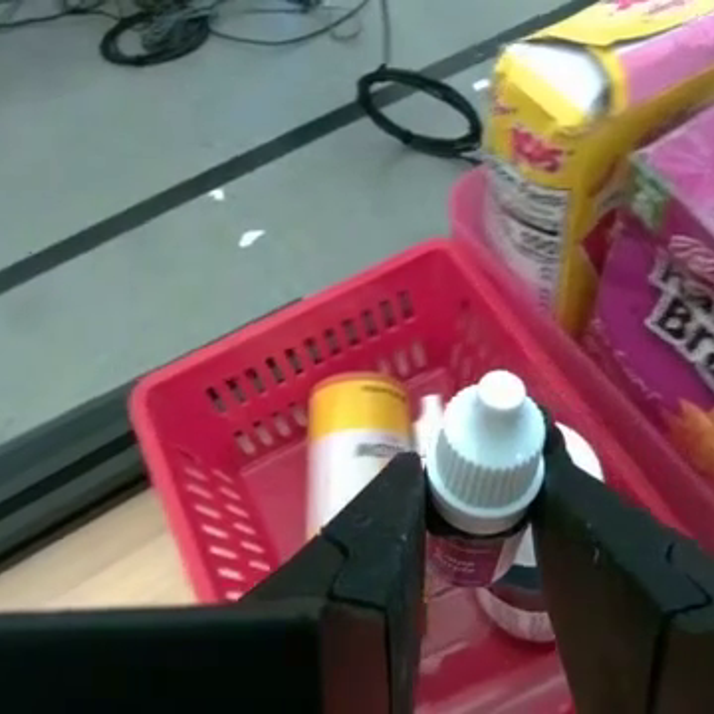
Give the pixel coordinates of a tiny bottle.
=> (484, 467)
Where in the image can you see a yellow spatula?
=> yellow spatula not visible
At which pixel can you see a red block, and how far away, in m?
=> not found
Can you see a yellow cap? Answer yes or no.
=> yes
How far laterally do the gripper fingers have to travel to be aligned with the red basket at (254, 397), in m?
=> left: 0.064
